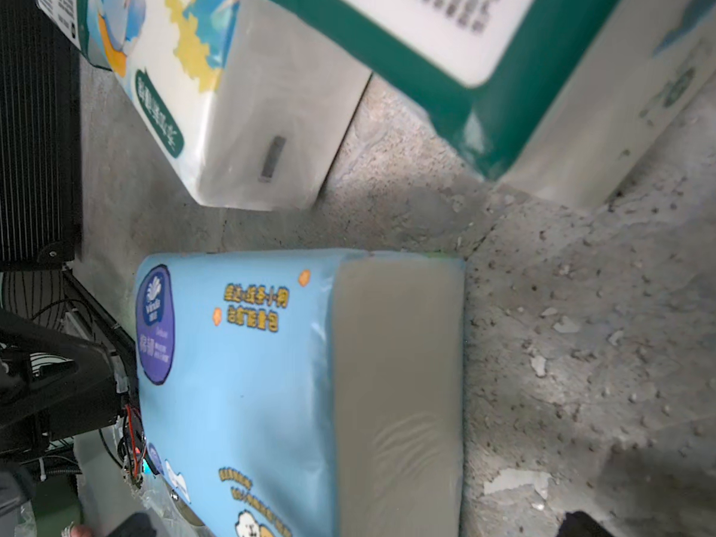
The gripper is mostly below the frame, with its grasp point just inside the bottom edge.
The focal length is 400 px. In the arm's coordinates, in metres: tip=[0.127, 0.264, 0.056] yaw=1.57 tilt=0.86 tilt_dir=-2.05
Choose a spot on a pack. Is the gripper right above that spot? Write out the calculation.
Pack: at (292, 423)
Spot straight below the gripper: (381, 516)
Gap right in the image ≈ -0.017 m
Gap up in the image ≈ 0.022 m
Image right, in the arm's axes = (cos(yaw), sin(yaw)) = (cos(1.57), sin(1.57)) = (0.001, 1.000)
Image up, in the arm's axes = (-sin(yaw), cos(yaw)) = (-1.000, 0.001)
Move = gap right · image right + gap up · image up = -0.017 · (0.001, 1.000) + 0.022 · (-1.000, 0.001) = (-0.022, -0.017) m
Target = tip + move = (0.127, 0.264) + (-0.022, -0.017) = (0.105, 0.247) m
Length of the move = √((-0.022)² + (-0.017)²) = 0.028 m
Lined up (within 0.02 m)? 0.028 ≥ 0.02, so no
